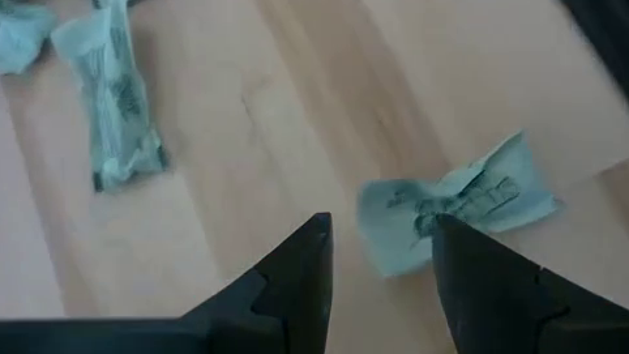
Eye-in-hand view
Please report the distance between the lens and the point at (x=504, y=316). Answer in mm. 67 mm.
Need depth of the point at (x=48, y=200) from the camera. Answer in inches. 5.4 in.
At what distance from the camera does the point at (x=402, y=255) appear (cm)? 12.1 cm.
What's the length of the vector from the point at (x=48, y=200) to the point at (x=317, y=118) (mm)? 88 mm.
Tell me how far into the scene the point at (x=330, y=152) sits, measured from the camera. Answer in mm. 134 mm.
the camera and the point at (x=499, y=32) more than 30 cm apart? No.
